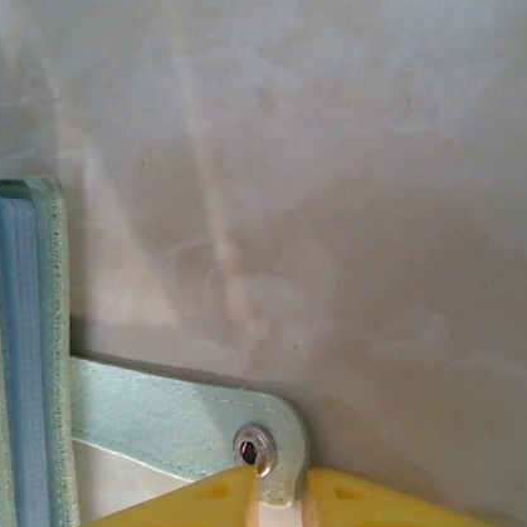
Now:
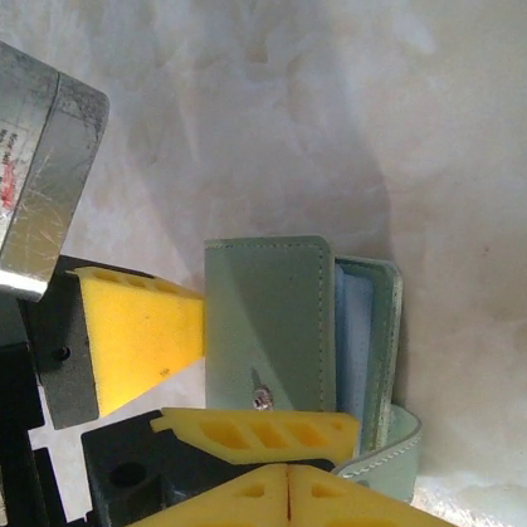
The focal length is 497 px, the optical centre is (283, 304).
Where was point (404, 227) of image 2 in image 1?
[62, 143]
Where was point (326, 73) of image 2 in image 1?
out of view
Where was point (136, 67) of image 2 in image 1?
out of view
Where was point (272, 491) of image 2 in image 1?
on the gripper
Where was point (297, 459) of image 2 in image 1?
moved
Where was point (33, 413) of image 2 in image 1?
moved
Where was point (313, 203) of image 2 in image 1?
out of view
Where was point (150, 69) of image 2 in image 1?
out of view
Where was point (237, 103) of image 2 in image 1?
out of view
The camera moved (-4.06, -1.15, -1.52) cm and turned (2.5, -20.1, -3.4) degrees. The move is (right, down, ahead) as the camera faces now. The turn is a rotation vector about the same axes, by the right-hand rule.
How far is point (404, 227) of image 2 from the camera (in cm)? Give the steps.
In image 1: (62, 143)
Lens distortion: small
Corrected for the turn = (62, 143) rotated by (-2.5, 20.1, 3.4) degrees = (259, 172)
Disparity in x = 259 - 404 = -145 px
Pixels from centre = 259 - 283 = -24 px
Depth = (focal length * move right - pixels from centre * move ahead) / disparity = (497 * (-4.06) - (-24) * (-1.52)) / (-145) = (-2017.82 - 36.48) / (-145) = -2054.3 / (-145) = 14.2 cm
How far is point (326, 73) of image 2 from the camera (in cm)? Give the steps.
In image 1: out of view, so can't triangulate
Depth ~ 15.8 cm
